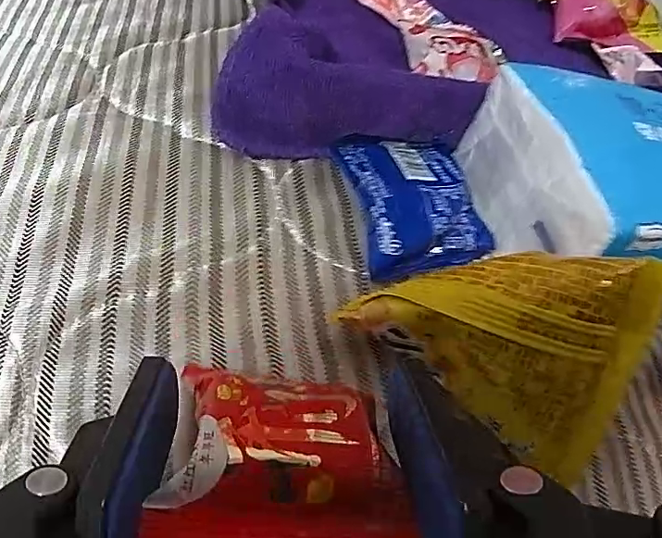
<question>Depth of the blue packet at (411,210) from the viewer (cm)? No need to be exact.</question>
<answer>Close to 19 cm.</answer>
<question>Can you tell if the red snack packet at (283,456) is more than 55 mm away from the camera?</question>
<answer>Yes</answer>
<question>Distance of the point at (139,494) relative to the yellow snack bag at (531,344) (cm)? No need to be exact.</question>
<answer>approx 9 cm</answer>
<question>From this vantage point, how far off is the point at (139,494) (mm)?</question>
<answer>81 mm from the camera.</answer>
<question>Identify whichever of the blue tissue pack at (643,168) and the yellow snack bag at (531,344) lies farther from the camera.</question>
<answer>I think the blue tissue pack.</answer>
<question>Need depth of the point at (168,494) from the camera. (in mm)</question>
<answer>The point at (168,494) sits about 97 mm away.</answer>
